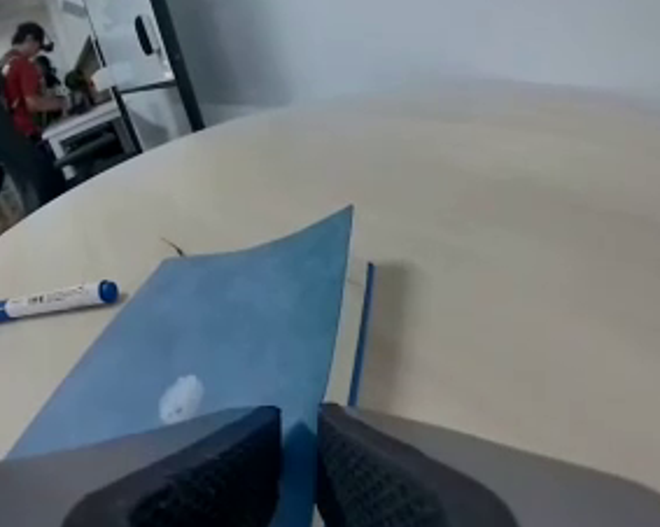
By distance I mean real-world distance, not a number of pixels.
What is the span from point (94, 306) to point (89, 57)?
12.353 ft

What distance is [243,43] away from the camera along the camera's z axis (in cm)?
109.4

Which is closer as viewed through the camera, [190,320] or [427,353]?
[427,353]

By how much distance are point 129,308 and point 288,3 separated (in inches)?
39.34

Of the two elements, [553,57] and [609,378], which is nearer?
[609,378]

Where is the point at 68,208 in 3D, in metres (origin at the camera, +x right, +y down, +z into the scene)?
(-0.382, -0.074, 0.430)

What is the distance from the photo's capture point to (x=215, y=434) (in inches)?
3.49

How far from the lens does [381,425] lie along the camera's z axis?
0.324ft

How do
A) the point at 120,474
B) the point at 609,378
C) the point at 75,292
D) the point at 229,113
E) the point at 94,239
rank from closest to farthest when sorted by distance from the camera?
the point at 120,474 < the point at 609,378 < the point at 75,292 < the point at 94,239 < the point at 229,113

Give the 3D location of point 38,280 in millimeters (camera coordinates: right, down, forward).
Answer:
(-271, 22, 267)

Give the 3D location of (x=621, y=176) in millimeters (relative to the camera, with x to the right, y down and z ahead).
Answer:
(234, -64, 234)

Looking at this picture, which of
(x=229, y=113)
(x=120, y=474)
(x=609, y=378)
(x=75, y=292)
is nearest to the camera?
(x=120, y=474)

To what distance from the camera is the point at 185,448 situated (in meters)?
0.078

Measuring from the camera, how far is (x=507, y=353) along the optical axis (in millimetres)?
142

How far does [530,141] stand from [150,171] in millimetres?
503

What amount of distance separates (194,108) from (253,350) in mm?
961

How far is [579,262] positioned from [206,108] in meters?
1.808

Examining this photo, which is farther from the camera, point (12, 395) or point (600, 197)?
point (600, 197)

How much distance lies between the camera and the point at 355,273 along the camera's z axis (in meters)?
0.203

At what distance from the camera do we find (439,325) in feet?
0.530

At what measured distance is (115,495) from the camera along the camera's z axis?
54mm

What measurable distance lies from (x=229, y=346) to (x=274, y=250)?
71 mm

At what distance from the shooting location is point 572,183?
23.9 cm
